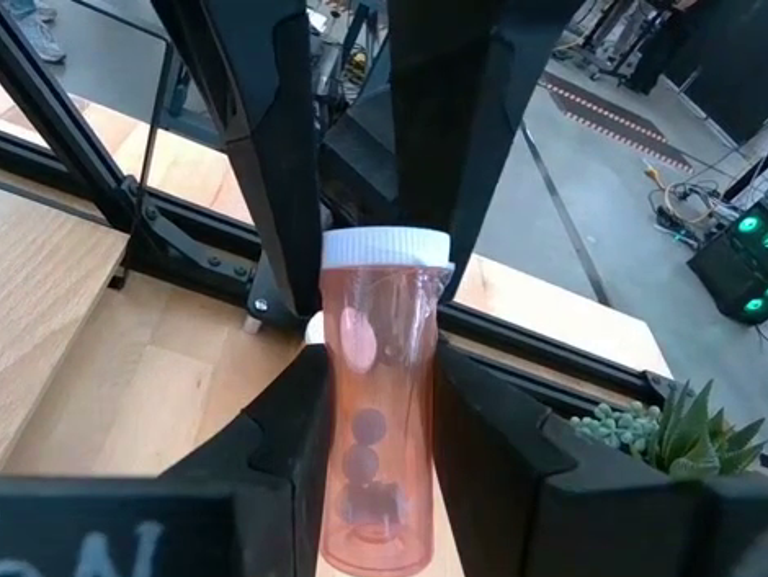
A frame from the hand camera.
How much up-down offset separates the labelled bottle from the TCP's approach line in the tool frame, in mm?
29 up

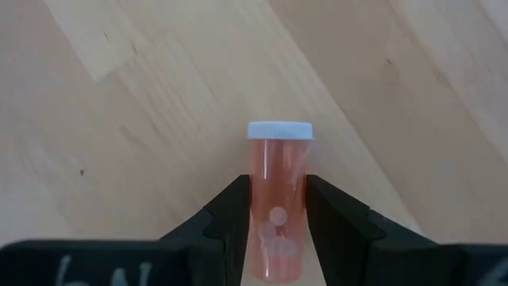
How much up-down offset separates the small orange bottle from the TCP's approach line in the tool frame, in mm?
24 up

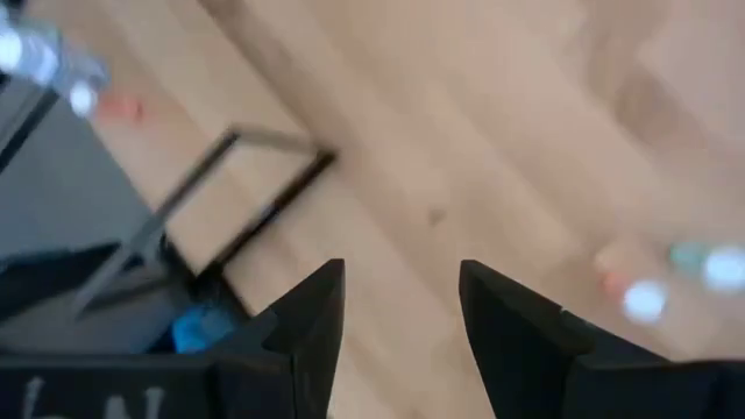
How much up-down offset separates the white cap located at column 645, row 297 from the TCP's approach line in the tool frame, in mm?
107 down

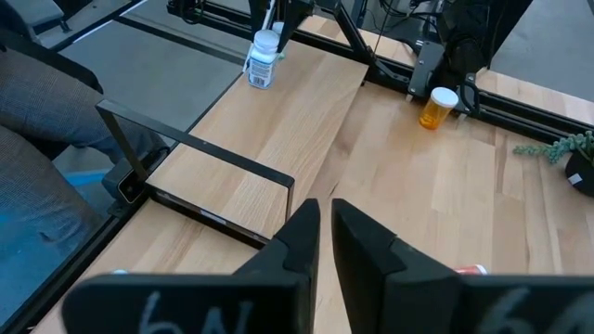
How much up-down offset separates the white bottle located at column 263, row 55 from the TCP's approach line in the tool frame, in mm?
52 up

